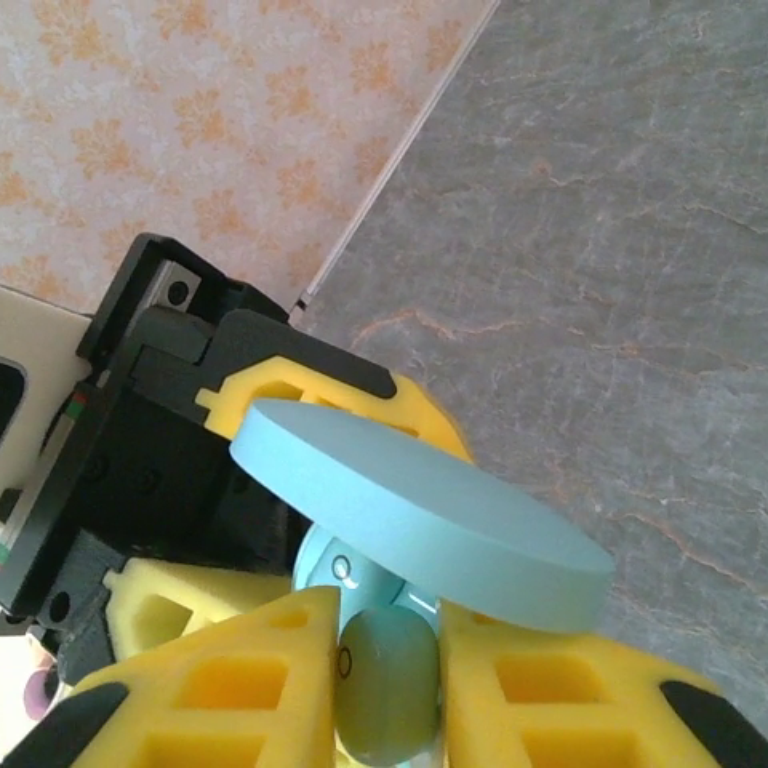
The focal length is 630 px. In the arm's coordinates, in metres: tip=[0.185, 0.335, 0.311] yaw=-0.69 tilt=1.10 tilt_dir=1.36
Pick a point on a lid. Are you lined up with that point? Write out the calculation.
Lid: at (416, 512)
Spot straight below the gripper: (393, 614)
Error right in the picture ≈ 0.023 m
Error up in the picture ≈ 0.007 m
Picture right, in the arm's axes = (cos(yaw), sin(yaw)) = (cos(-0.69), sin(-0.69)) = (0.771, -0.637)
Picture up, in the arm's axes = (-sin(yaw), cos(yaw)) = (0.637, 0.771)
Move = error right × picture right + error up × picture up = 0.023 × (0.771, -0.637) + 0.007 × (0.637, 0.771) = (0.022, -0.009) m
Target = tip + move = (0.185, 0.335) + (0.022, -0.009) = (0.207, 0.326) m
Length of the move = √(0.022² + (-0.009)²) = 0.024 m
Lined up (within 0.02 m)? 0.024 ≥ 0.02, so no
